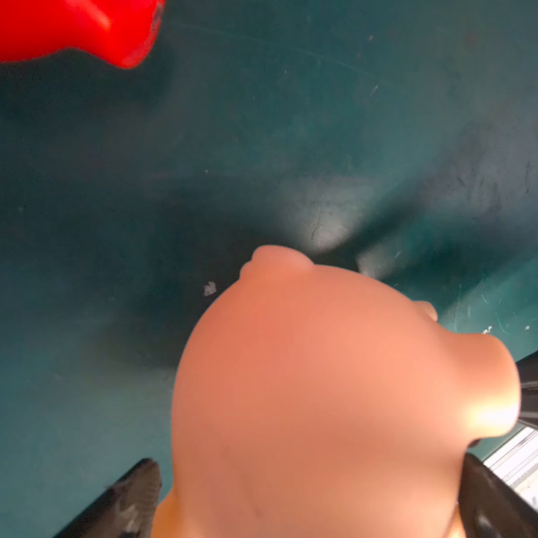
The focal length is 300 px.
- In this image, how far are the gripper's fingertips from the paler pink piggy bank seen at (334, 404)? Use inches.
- 0.8 inches
